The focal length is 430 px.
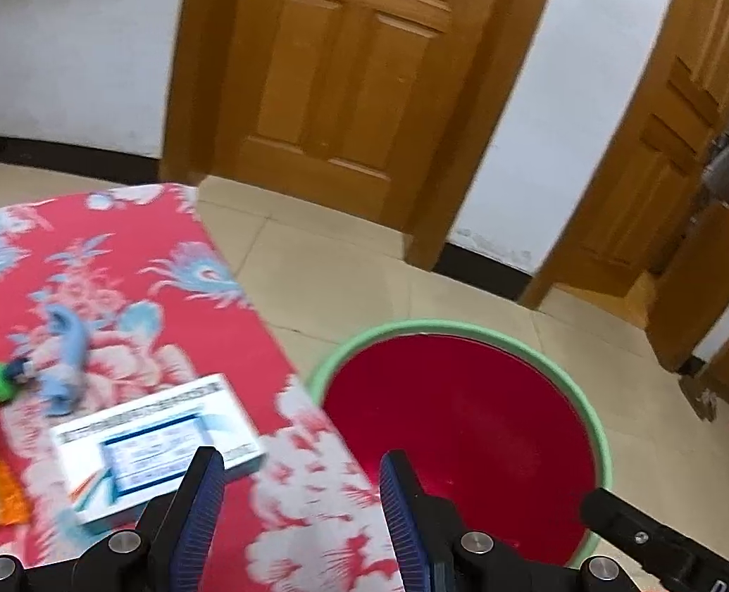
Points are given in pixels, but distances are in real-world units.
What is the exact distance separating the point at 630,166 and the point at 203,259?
1762 mm

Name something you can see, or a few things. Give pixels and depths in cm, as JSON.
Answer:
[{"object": "white box", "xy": [154, 443], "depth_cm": 16.4}, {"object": "desk", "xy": [203, 260], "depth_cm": 30.3}]

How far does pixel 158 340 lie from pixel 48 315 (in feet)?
0.236

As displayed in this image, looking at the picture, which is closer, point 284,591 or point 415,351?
point 284,591

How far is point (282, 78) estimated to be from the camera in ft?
4.375

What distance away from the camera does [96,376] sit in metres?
0.199

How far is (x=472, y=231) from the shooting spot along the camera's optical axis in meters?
1.400

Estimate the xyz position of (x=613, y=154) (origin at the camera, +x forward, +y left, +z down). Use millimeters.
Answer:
(1171, -800, -464)

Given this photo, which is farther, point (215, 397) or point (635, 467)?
point (635, 467)

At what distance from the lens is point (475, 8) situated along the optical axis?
3.750ft

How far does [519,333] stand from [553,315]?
11.62 inches

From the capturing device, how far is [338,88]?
1349mm

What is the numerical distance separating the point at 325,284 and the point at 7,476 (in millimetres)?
1131

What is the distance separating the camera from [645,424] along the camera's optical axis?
50.99 inches

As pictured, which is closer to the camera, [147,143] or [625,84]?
[625,84]

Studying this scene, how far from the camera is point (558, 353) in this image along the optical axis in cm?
140.6

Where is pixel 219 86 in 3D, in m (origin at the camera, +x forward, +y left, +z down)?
(1.321, 0.471, -0.737)

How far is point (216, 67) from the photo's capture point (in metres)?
1.244
